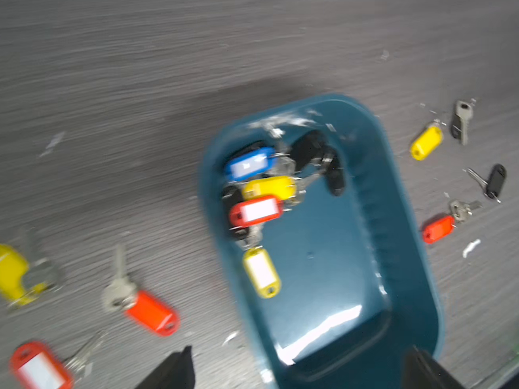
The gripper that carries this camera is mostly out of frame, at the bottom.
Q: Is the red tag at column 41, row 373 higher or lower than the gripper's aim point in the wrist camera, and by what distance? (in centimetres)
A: Down: 10.3 cm
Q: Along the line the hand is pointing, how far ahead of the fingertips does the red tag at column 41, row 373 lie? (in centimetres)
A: Around 6.9 cm
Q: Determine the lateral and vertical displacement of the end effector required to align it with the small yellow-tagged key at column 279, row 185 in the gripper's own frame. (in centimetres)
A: Left: 1.1 cm, then up: 0.2 cm
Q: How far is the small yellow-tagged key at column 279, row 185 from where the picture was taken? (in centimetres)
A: Around 24.7 cm
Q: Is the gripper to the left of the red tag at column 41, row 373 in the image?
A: No
